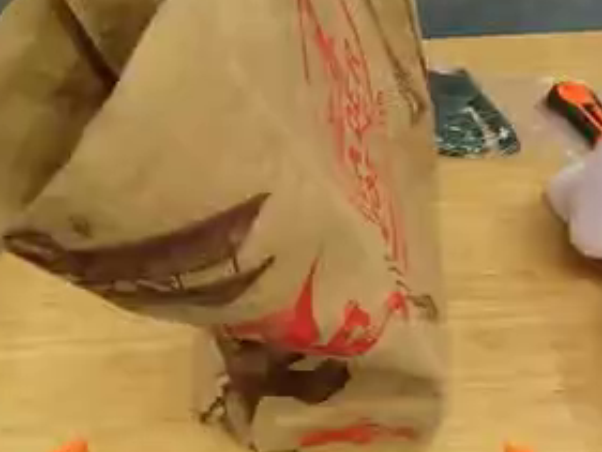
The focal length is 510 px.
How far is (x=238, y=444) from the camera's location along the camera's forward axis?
0.354 metres

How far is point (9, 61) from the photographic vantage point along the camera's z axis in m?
0.150

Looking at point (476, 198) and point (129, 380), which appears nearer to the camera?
point (129, 380)

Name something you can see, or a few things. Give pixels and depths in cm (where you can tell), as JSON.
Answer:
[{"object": "worktop", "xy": [534, 373], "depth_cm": 39.5}, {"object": "paper bag", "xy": [296, 178]}]

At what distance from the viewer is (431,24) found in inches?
29.92

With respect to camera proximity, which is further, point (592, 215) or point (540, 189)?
point (540, 189)

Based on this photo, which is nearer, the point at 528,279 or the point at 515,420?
the point at 515,420

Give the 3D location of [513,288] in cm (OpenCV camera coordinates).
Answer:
(18.6, 5.6, 45.5)

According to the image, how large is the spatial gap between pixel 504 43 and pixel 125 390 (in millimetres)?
633

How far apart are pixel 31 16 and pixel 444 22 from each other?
68.9 cm

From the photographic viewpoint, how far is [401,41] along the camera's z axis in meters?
0.429

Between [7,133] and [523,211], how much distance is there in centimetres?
47.7

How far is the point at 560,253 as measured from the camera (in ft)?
1.583

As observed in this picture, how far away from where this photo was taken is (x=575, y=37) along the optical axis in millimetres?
741

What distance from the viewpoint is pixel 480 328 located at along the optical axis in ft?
1.398

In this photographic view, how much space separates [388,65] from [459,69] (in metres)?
0.291

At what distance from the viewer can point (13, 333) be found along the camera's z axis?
42.4 centimetres

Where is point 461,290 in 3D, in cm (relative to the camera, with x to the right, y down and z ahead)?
(14.1, 5.8, 45.4)
